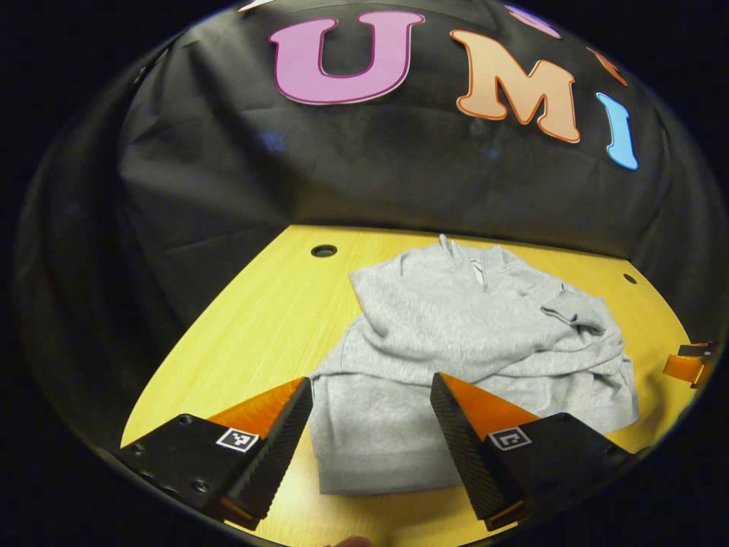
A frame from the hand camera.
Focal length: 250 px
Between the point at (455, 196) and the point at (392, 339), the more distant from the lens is the point at (455, 196).
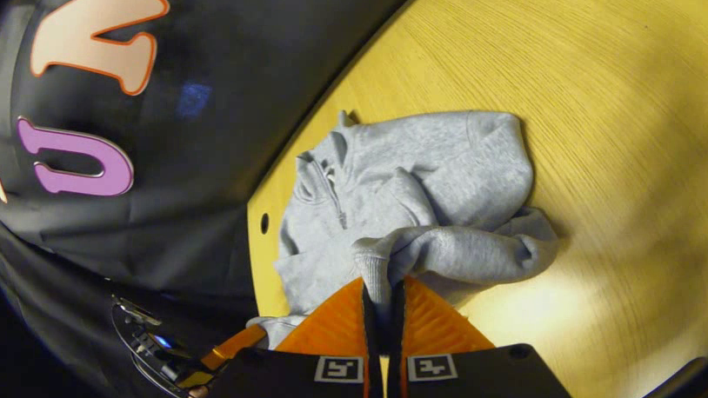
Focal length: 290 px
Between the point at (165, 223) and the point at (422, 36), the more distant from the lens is the point at (165, 223).
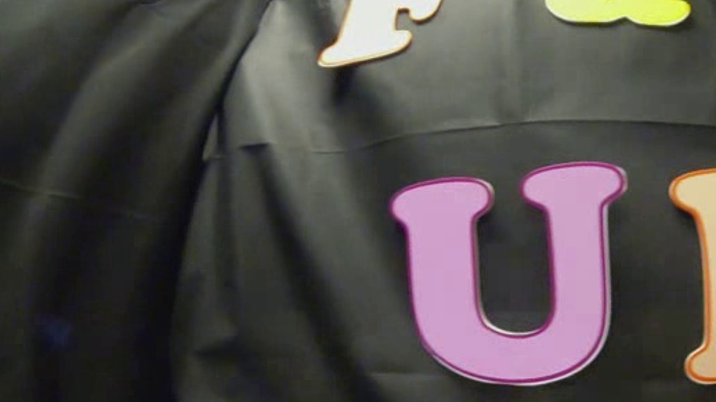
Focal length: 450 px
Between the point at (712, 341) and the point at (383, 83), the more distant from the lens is the point at (383, 83).
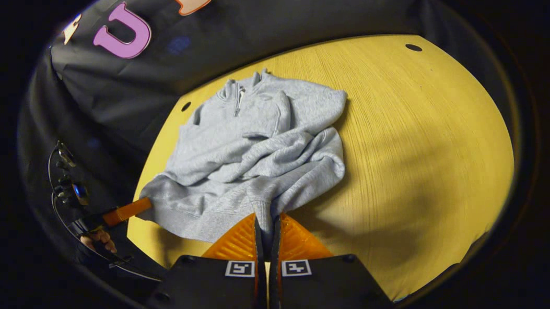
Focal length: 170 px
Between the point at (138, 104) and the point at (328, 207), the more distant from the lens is the point at (138, 104).
